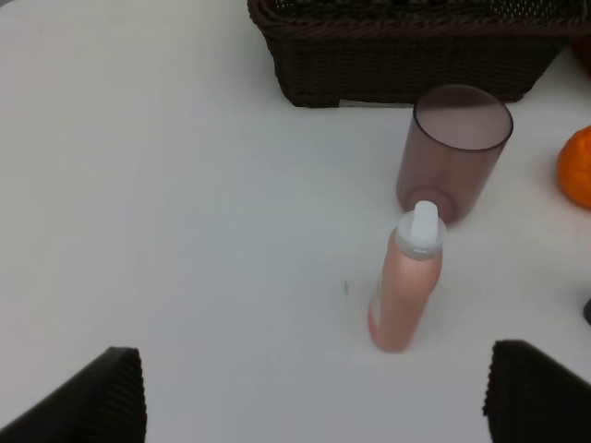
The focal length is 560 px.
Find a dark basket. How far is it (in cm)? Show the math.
Location: (406, 54)
Edges: (271, 53), (558, 53)
Span in pixels = 558 - 271 = 287 px
True span ~ 24.8 cm
Depth = focal length * true span / span in pixels = 560 * 24.8 / 287 = 48.4 cm
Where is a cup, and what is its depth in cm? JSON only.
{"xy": [457, 148], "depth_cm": 37.8}
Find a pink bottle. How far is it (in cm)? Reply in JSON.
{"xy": [406, 287], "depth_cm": 33.5}
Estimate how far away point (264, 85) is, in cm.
55.9
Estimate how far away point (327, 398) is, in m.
0.376
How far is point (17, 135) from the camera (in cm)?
50.2
